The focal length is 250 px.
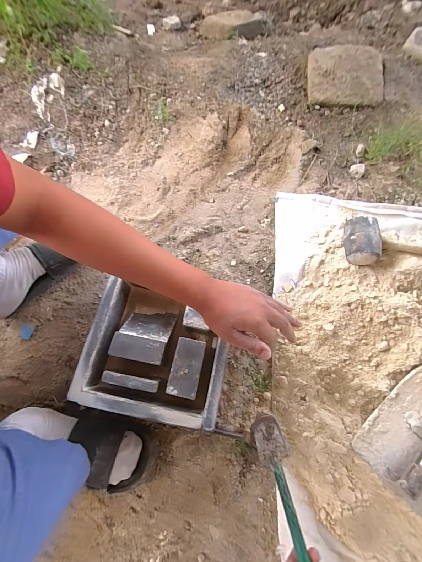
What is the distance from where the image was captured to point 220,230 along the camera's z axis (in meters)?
0.638

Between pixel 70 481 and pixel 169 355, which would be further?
pixel 169 355

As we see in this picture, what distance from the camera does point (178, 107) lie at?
73.9 centimetres

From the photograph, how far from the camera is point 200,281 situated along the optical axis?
36.0cm

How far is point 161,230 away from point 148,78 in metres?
0.501

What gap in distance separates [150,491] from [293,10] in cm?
205.6

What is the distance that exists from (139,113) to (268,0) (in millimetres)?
1287

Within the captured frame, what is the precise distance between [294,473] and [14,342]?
62.4cm

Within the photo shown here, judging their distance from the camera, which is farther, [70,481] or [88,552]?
[88,552]

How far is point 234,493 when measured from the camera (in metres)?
0.468

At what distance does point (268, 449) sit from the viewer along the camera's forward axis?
45.6cm

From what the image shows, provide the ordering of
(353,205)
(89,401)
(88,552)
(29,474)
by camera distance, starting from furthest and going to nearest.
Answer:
1. (353,205)
2. (88,552)
3. (89,401)
4. (29,474)

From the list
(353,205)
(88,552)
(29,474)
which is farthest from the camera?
(353,205)

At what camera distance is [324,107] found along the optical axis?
2.335 ft

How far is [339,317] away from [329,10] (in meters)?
1.551

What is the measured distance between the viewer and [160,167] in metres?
0.702

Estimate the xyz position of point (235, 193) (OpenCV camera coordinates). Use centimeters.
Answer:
(6.6, -23.7, 67.2)

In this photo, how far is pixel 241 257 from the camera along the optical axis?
61.2 cm

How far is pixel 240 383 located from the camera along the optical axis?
517 millimetres

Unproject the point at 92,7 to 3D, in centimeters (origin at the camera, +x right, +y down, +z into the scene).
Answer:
(-35.5, -82.0, 74.8)

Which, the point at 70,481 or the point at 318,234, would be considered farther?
the point at 318,234

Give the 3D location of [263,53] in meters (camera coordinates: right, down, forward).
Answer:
(0.177, -0.770, 0.845)

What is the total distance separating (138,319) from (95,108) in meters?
0.673
